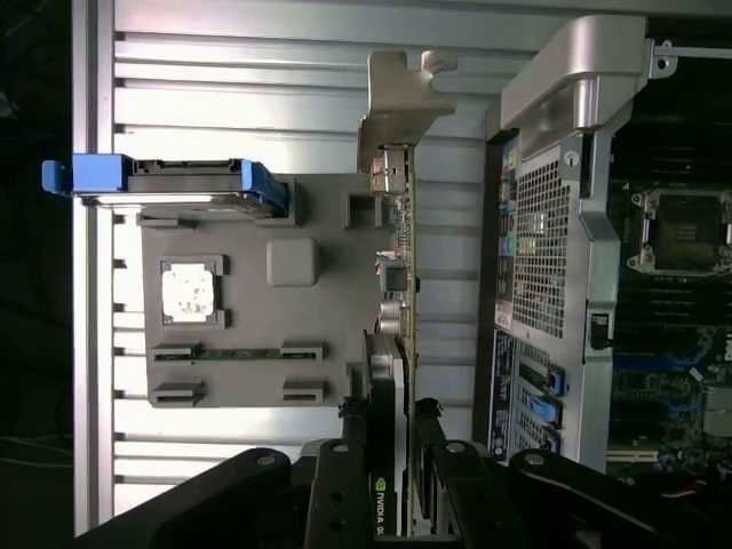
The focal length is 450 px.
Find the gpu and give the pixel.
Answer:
(397, 264)

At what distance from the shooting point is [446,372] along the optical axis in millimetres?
416

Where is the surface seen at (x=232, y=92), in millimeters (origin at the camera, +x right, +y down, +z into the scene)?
(-117, -166, 396)

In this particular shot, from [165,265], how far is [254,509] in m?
0.333

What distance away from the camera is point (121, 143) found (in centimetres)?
40.0

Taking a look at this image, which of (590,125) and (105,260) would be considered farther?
(105,260)

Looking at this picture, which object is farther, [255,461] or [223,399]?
[223,399]

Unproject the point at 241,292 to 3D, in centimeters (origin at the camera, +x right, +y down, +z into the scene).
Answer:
(-11.0, 1.1, 40.2)

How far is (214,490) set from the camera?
0.087 m

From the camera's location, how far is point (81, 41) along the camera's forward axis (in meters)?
0.395

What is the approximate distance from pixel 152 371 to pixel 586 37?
40.8 centimetres

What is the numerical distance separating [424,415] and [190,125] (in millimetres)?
358

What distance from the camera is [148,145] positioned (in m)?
0.400

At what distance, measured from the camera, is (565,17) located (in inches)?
15.46

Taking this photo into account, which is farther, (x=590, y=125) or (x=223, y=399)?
(x=223, y=399)

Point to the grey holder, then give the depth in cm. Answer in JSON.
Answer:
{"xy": [310, 378], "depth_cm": 41.0}

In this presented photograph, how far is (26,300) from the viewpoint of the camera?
125.2 cm

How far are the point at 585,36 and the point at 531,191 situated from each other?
0.361 feet

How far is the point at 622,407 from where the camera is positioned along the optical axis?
0.402 meters
